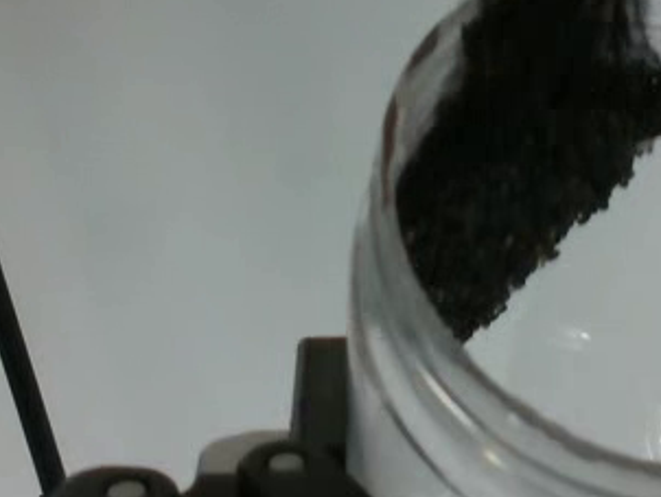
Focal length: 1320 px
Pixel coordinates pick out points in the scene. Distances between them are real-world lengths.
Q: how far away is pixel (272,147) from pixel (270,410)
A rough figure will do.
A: about 0.22 m
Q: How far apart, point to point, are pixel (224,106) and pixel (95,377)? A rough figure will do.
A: about 0.25 m
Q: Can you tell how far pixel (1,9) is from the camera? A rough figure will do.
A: about 1.06 m
